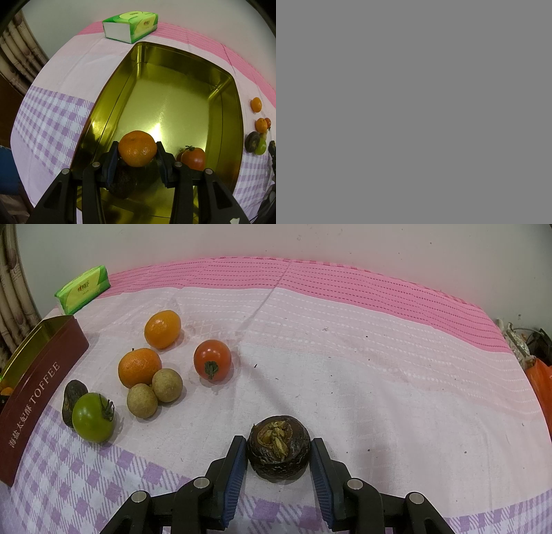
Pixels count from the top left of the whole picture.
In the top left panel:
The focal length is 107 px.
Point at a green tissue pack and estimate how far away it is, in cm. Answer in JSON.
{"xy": [131, 26], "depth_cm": 17.0}
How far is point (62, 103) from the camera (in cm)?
15.9
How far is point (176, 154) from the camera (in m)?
0.127
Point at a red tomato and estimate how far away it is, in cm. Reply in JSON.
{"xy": [194, 158], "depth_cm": 9.8}
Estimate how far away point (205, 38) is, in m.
0.247
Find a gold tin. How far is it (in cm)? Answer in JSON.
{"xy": [224, 110], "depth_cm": 13.8}
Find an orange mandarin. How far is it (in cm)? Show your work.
Pixel: (137, 148)
Opposite edges: (123, 161), (151, 136)
Size in the image = √((151 - 123)² + (161 - 136)²) = 38 px
Real size ≈ 3.7 cm
Distance from the camera = focal length × real size / size in the image = 107 × 3.7 / 38 = 10.4 cm
